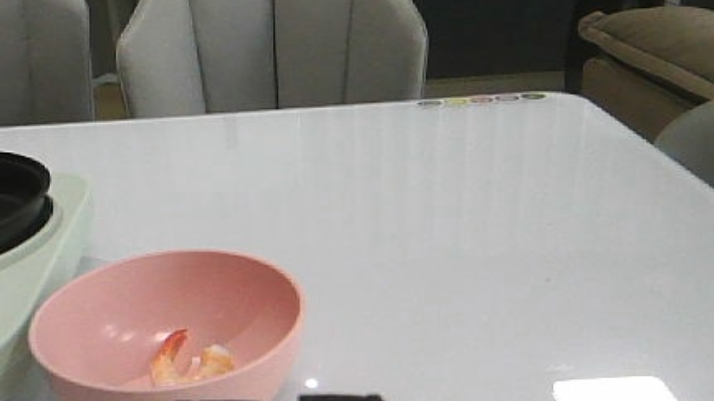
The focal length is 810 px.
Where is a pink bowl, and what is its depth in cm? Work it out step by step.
Location: (96, 333)
Opposite edges: (51, 384), (299, 291)
Apparent size = √((299 − 51)² + (384 − 291)²) = 265 px
Physical size ≈ 12.7 cm
Distance from the camera = focal length × physical size / apparent size = 810 × 12.7 / 265 = 38.8 cm
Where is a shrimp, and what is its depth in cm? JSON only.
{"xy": [216, 358], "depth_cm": 42.8}
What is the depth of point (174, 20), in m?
1.285
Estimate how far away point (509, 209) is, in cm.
62.2
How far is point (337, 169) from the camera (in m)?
0.720
